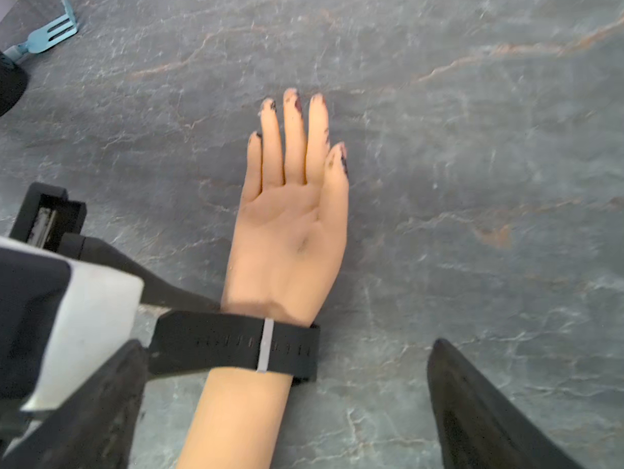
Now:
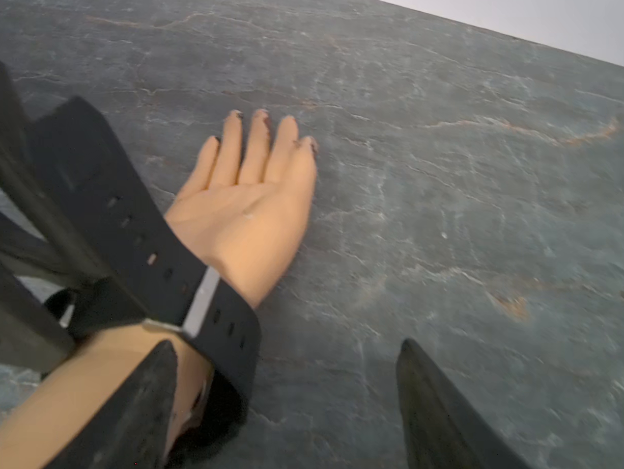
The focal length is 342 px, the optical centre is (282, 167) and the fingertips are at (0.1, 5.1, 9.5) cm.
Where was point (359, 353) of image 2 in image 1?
[365, 295]
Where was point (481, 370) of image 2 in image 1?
[463, 293]
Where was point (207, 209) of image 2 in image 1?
[263, 220]
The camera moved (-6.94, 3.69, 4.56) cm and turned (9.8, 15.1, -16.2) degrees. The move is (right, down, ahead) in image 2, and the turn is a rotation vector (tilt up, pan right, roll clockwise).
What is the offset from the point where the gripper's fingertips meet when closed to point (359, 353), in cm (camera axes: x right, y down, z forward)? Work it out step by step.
Same point in image 1: (365, 295)
Lens distortion: small
Without the rotation = (365, 295) rotated by (-9.8, -15.1, 16.2) degrees = (227, 371)
Disparity in x = 227 - 359 = -132 px
Pixels from centre = 227 - 282 = -55 px
Depth = (focal length * move right - pixels from centre * move ahead) / disparity = (342 * (-6.94) - (-55) * 4.56) / (-132) = (-2373.48 - (-250.8)) / (-132) = -2122.68 / (-132) = 16.1 cm
Right of the camera ≈ 3.6 cm
Down from the camera ≈ 8.1 cm
Offset = (right, down, depth) - fingertips = (3.6, 8.1, 16.1) - (0.1, 5.1, 9.5) = (3.5, 3.0, 6.6) cm
Between the fingers? no
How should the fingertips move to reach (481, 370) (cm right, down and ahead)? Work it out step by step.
Same point in image 1: (463, 293)
Lens distortion: small
Without the rotation = (463, 293) rotated by (-9.8, -15.1, 16.2) degrees = (322, 384)
Disparity in x = 322 - 481 = -159 px
Pixels from centre = 322 - 282 = 40 px
Depth = (focal length * move right - pixels from centre * move ahead) / disparity = (342 * (-6.94) - 40 * 4.56) / (-159) = (-2373.48 - 182.4) / (-159) = -2555.88 / (-159) = 16.1 cm
Right of the camera ≈ 9.4 cm
Down from the camera ≈ 9.0 cm
Offset = (right, down, depth) - fingertips = (9.4, 9.0, 16.1) - (0.1, 5.1, 9.5) = (9.3, 3.9, 6.6) cm
Between the fingers? no
